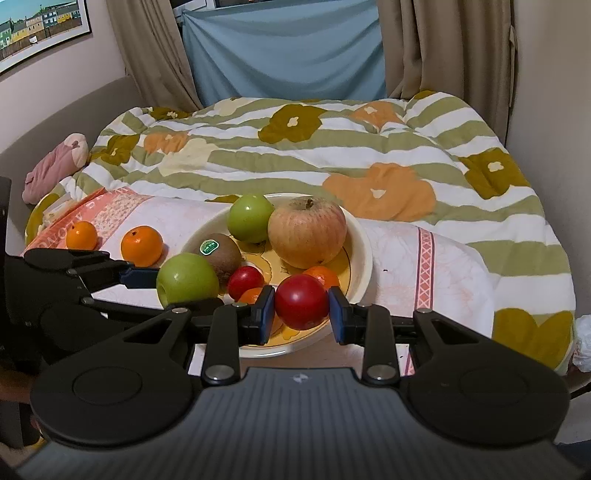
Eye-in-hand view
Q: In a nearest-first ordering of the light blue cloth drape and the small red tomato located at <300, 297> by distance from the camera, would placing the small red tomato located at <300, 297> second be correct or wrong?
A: wrong
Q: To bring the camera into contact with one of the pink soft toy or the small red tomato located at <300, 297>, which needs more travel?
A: the pink soft toy
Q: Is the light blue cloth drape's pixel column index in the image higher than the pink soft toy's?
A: yes
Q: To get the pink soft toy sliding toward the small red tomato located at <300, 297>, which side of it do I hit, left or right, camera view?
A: left
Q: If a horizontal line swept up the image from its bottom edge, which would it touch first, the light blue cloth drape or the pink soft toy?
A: the pink soft toy
